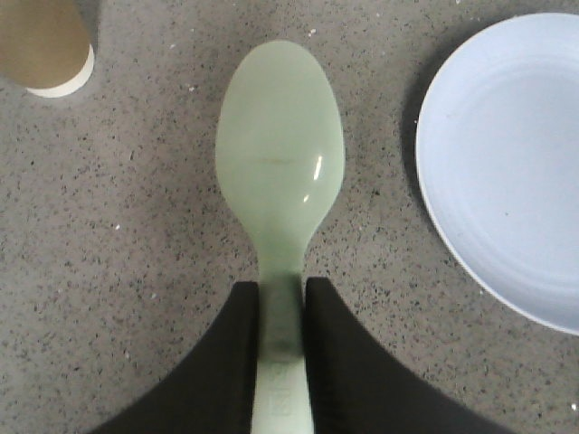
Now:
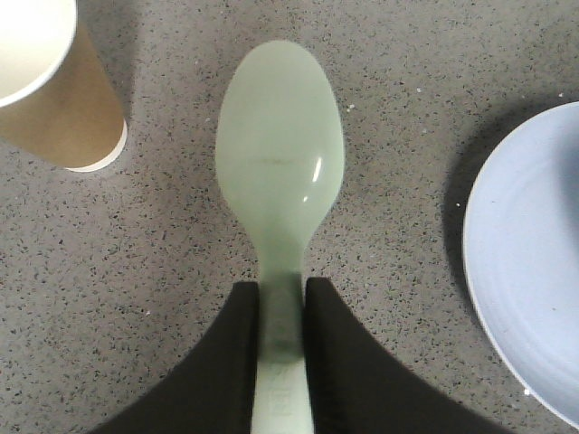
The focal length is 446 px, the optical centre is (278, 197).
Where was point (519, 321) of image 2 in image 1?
[472, 223]
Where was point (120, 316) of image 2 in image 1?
[91, 228]
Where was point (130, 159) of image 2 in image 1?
[98, 84]
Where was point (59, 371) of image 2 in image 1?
[33, 279]
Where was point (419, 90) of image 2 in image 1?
[378, 15]
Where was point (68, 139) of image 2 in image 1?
[30, 49]
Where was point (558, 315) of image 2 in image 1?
[510, 218]
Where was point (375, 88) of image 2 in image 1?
[336, 13]
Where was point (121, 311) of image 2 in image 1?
[92, 224]
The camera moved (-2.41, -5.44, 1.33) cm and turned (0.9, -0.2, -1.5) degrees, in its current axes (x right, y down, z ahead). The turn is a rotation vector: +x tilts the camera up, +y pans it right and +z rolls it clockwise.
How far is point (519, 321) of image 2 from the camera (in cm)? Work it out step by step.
In image 1: (472, 223)
Lens distortion: small
Without the rotation = (472, 223) rotated by (-0.9, 0.2, 1.5) degrees = (473, 235)
Parallax in y = 235 - 321 = -86 px
Pixels from centre = 235 - 197 = 38 px
Depth = (focal length × move down - pixels from centre × move ahead) / parallax = (446 × (-5.44) - 38 × 1.33) / (-86) = (-2426.24 - 50.54) / (-86) = -2476.78 / (-86) = 28.8 cm
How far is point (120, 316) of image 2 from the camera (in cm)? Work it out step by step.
In image 1: (91, 228)
Lens distortion: small
Without the rotation = (91, 228) rotated by (-0.9, 0.2, 1.5) degrees = (92, 230)
Parallax in y = 230 - 316 = -86 px
Pixels from centre = 230 - 197 = 33 px
Depth = (focal length × move down - pixels from centre × move ahead) / parallax = (446 × (-5.44) - 33 × 1.33) / (-86) = (-2426.24 - 43.89) / (-86) = -2470.13 / (-86) = 28.7 cm
